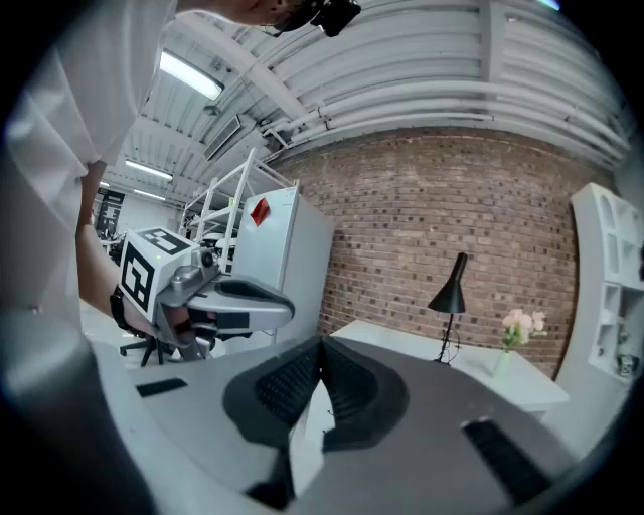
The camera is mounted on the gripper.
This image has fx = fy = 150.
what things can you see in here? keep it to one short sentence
there's a black lamp, pink flowers, a white table, white shelves, a tall white cabinet and someone holding a gripper.

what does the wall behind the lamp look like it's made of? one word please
brick

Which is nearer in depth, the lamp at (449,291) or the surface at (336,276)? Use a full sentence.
Of the lamp at (449,291) and the surface at (336,276), nearest the camera position is the lamp at (449,291).

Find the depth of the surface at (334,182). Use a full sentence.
Measured from the camera, the surface at (334,182) is 1.44 m away.

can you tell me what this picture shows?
it's a wide fisheye view from a gripper in a bright workshop-like room, with a person in a white top at the left holding another gripper with black and white markers on it.

